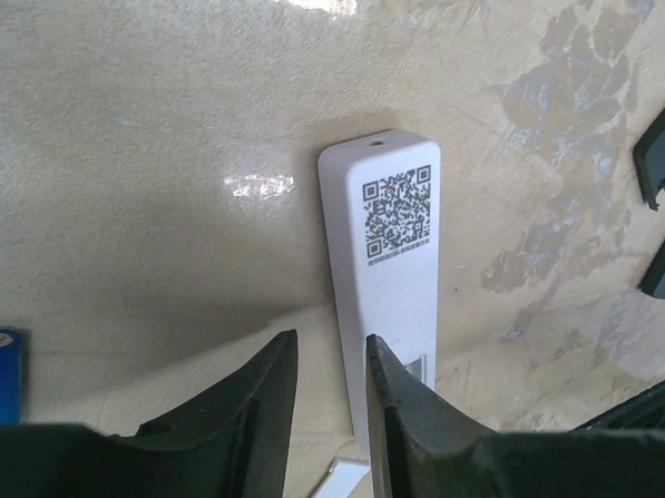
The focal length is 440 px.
If the wrist camera were rolled a half turn about its viewing axis before the shot, which side of the remote would the loose blue battery @ [2, 374] appear on, left or right? Answer: Right.
From the camera's view, does putting your hand on the left side of the remote and pushing move the remote toward the loose blue battery @ [2, 374]? Answer: No.
